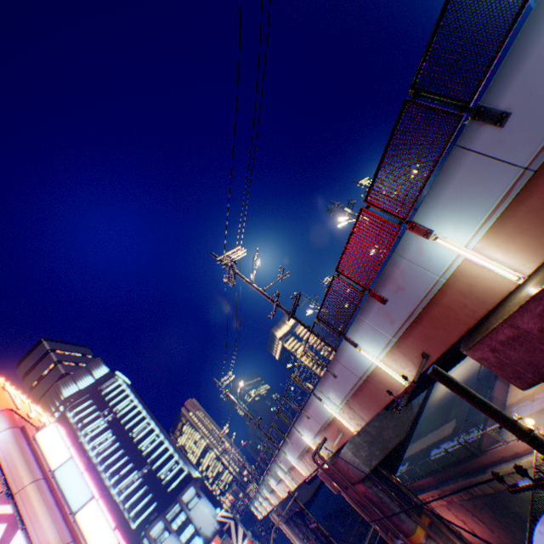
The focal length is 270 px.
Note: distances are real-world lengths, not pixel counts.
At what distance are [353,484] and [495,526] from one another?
17.9 meters

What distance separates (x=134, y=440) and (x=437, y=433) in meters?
65.2

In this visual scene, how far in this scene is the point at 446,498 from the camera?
23.3 meters

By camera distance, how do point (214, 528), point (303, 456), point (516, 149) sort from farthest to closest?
point (214, 528)
point (303, 456)
point (516, 149)

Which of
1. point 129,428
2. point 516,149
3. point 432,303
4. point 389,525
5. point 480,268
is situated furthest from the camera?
point 129,428

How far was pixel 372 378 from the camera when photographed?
403 inches

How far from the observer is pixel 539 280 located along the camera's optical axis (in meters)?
5.17

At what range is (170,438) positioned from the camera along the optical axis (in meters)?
65.9

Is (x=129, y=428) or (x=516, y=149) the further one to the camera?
(x=129, y=428)

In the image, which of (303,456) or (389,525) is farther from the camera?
(303,456)

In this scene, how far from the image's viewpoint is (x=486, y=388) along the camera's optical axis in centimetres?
2688

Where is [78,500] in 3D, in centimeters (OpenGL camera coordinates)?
(-1320, -1558, -1856)

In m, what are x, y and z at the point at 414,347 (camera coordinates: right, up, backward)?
(4.37, -2.31, -8.34)

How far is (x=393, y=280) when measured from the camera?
25.3 ft

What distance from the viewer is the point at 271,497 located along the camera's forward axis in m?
29.9

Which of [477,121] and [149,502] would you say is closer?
[477,121]

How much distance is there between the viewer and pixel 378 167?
650 centimetres

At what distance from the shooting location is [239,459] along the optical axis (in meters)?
34.8

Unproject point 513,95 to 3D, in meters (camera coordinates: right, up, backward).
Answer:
(4.11, 3.00, -4.62)

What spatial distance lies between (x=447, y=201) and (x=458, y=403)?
3406 cm

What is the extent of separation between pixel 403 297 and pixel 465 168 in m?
3.61

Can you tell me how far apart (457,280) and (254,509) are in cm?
4913

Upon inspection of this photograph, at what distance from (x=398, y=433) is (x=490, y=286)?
38.8 ft
